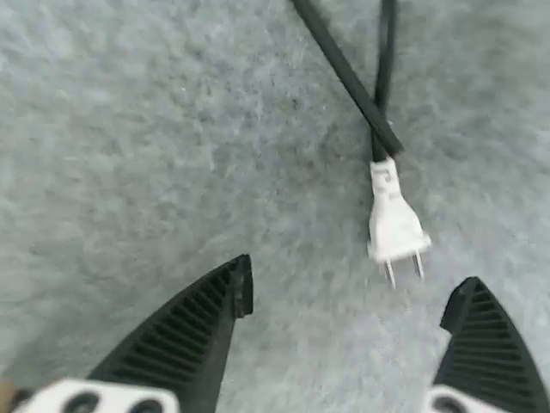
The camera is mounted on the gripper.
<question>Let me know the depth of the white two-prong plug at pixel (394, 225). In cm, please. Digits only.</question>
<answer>16.3</answer>
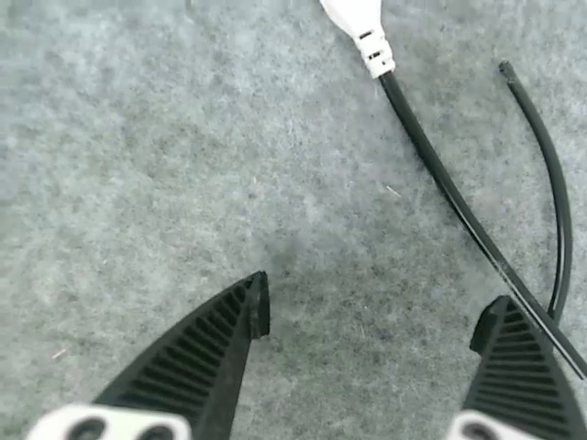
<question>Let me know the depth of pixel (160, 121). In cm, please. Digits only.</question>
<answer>13.5</answer>
